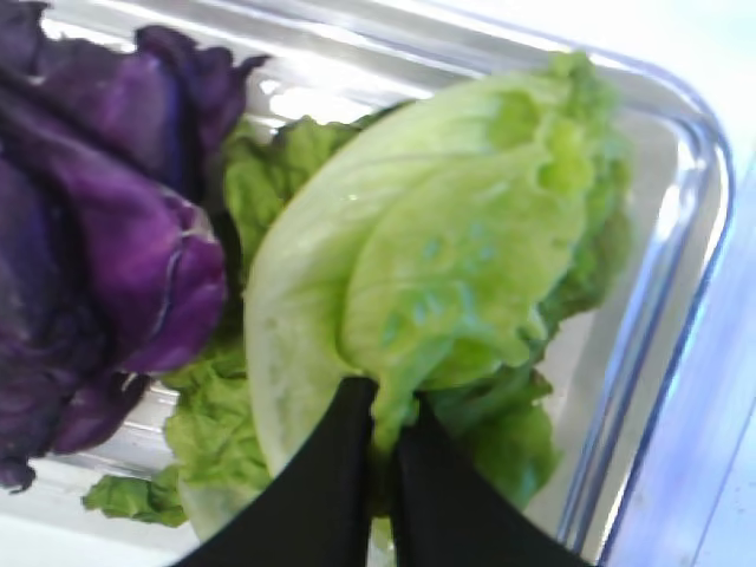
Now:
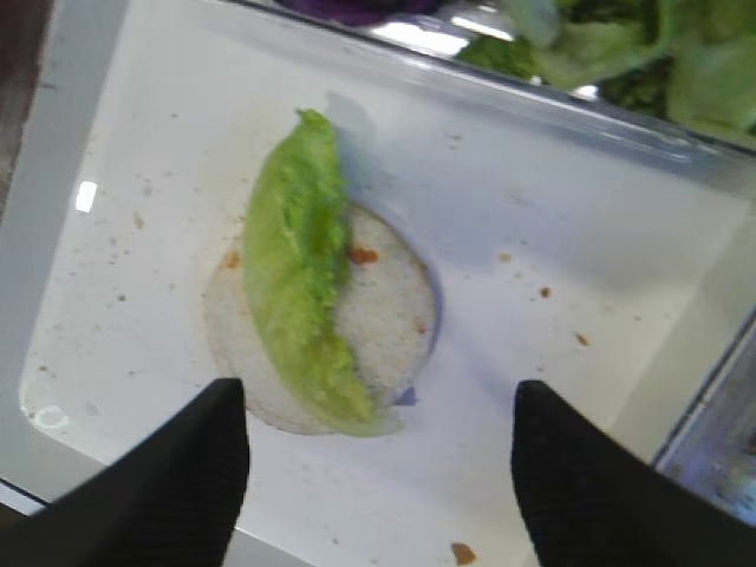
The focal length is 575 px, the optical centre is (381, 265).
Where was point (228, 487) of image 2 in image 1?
on the gripper
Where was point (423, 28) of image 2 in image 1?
[75, 462]
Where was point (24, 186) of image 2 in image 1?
out of view
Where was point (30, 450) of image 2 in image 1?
out of view
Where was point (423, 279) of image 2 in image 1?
out of view
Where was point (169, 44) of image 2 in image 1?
out of view
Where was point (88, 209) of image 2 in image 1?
out of view
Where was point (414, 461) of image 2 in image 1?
out of view
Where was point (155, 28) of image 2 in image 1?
out of view
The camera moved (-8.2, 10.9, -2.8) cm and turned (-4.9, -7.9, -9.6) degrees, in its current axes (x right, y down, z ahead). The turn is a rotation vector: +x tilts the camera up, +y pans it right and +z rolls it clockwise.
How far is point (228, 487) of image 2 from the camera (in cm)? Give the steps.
Same point in image 1: it moves with the camera, so can't triangulate
Depth: about 10.6 cm
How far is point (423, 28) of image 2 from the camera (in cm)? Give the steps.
Same point in image 1: (75, 462)
Lens distortion: small
With the camera's turn undone = (75, 462) rotated by (4.9, 7.9, 9.6) degrees = (153, 356)
Parallax in y = 356 - 28 = 328 px
Pixels from centre = 356 - 265 = 91 px
Depth = (focal length * move down - pixels from centre * move ahead) / parallax = (575 * 10.9 - 91 * (-2.8)) / 328 = (6267.5 - (-254.8)) / 328 = 6522.3 / 328 = 19.9 cm
